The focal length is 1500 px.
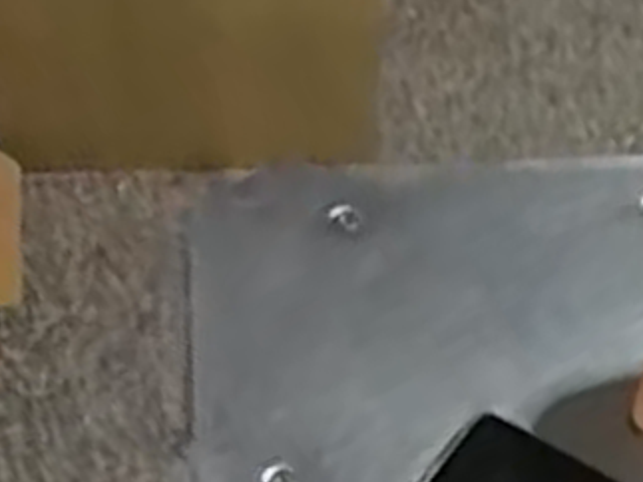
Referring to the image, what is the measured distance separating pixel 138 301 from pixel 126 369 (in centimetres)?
8.7

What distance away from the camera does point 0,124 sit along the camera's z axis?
169.1 centimetres

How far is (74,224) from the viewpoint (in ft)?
5.237

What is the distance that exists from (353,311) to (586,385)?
10.9 centimetres

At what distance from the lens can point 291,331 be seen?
660 mm

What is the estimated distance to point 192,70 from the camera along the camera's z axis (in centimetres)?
167.4

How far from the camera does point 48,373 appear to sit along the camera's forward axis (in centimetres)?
147.2

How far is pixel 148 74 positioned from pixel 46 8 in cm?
15.3

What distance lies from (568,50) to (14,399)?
0.778 metres

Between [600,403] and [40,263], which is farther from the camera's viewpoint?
[40,263]

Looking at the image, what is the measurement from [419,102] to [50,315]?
1.624 ft

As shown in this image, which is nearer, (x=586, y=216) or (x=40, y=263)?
(x=586, y=216)

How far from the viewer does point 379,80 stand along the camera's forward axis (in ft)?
5.665

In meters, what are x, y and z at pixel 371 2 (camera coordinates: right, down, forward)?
(0.056, -0.262, 1.664)

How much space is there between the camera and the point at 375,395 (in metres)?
0.639

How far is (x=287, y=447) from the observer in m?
0.621

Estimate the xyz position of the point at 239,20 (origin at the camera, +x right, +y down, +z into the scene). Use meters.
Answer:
(-0.085, -0.235, 1.629)

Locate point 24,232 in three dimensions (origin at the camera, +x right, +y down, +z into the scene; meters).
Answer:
(-0.298, -0.008, 1.568)

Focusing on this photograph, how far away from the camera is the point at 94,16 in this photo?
5.169ft

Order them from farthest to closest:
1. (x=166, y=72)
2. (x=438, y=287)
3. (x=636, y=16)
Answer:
(x=636, y=16) → (x=166, y=72) → (x=438, y=287)

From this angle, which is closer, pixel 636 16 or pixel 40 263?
pixel 40 263

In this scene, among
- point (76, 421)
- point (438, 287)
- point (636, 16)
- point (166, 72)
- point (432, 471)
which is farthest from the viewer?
point (636, 16)

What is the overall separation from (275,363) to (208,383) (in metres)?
0.030
